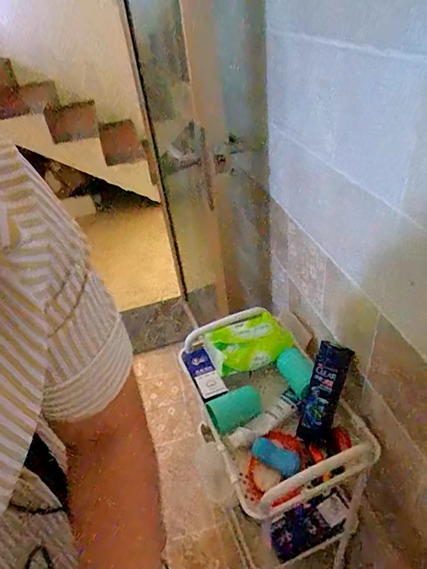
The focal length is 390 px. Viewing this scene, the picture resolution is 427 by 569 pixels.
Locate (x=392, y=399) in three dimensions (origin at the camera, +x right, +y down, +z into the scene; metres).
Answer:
(0.281, 0.181, 0.612)

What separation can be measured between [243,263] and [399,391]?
0.51 metres

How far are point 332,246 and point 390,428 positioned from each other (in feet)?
1.00

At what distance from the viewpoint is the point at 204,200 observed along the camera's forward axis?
98.8 cm

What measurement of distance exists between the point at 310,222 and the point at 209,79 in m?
0.32

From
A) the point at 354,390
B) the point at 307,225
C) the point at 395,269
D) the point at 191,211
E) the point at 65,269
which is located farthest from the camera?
the point at 191,211

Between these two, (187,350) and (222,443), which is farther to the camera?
(187,350)

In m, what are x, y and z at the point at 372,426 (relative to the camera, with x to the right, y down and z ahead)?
(0.264, 0.235, 0.646)

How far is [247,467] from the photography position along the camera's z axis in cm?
65.9

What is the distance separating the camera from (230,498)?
63.3 centimetres

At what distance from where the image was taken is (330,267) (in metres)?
0.70

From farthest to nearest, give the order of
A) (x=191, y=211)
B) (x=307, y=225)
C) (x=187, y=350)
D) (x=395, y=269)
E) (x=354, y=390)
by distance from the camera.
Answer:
(x=191, y=211) → (x=187, y=350) → (x=307, y=225) → (x=354, y=390) → (x=395, y=269)

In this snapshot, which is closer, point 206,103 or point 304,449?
point 304,449

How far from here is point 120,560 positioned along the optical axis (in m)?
0.33

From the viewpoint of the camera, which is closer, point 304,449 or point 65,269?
point 65,269

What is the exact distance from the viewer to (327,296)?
754 mm

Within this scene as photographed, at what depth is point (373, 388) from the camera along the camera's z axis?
2.079 feet

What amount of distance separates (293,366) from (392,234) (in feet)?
1.28

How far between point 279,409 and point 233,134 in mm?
548

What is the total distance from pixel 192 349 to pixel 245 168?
15.98 inches

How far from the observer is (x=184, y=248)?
3.748ft

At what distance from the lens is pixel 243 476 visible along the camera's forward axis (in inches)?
25.63

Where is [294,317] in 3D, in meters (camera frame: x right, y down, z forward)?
(0.192, 0.078, 0.924)
